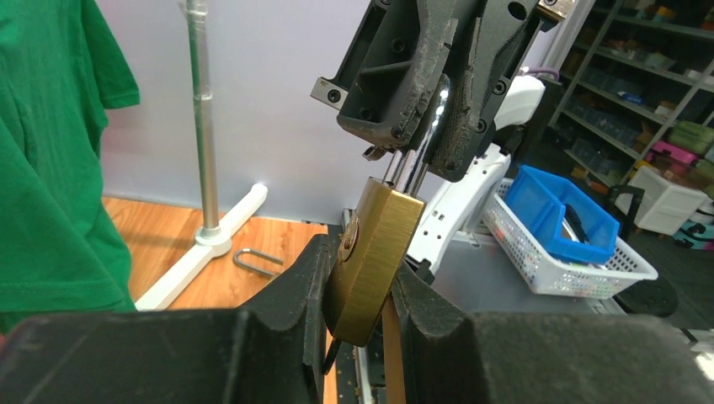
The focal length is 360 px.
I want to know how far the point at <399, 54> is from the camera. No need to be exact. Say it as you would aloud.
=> Six inches
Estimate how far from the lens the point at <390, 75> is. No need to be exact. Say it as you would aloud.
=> Five inches
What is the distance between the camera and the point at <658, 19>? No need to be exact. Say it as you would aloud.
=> One hundred forty-three inches
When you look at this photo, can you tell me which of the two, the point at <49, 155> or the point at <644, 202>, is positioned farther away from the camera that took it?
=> The point at <644, 202>
